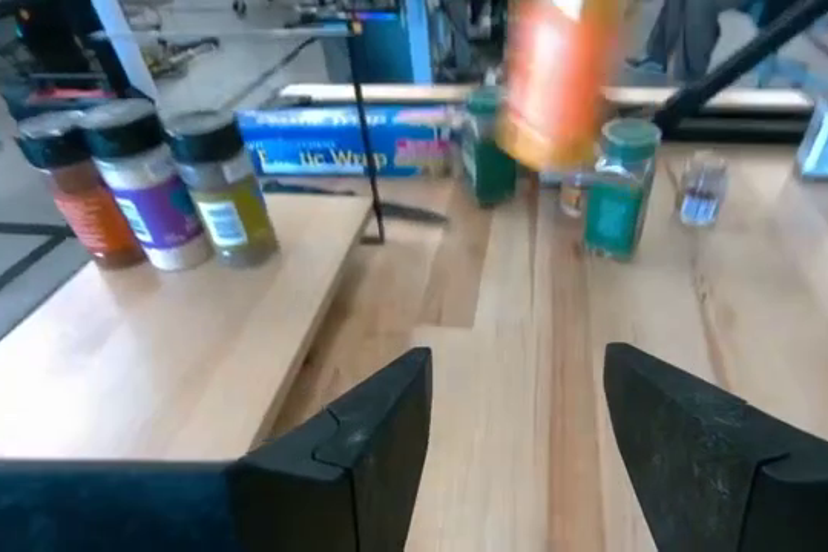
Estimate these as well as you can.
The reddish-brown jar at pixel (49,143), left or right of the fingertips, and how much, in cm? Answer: 27.3 centimeters left
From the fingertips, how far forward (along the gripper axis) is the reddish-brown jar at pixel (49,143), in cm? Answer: 21.7 centimeters
